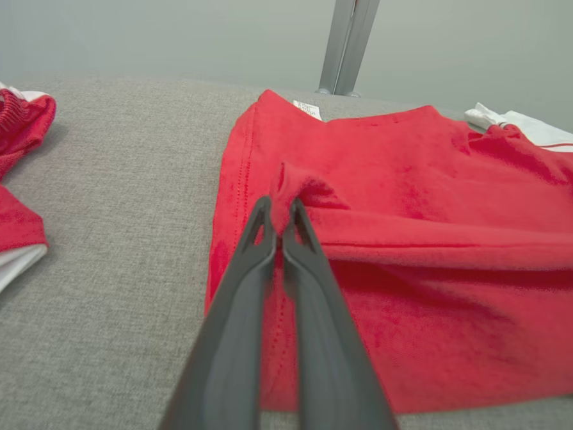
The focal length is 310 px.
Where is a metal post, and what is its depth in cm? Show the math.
Pixel: (351, 32)
Edge pixels: (330, 25), (370, 34)
Size in the image = sqrt((370 - 330)**2 + (34 - 25)**2) = 41 px
True size ~ 7.6 cm
Depth = focal length * true size / size in the image = 310 * 7.6 / 41 = 57.5 cm
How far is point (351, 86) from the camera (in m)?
0.645
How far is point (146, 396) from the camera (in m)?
0.118
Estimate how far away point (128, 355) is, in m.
0.127
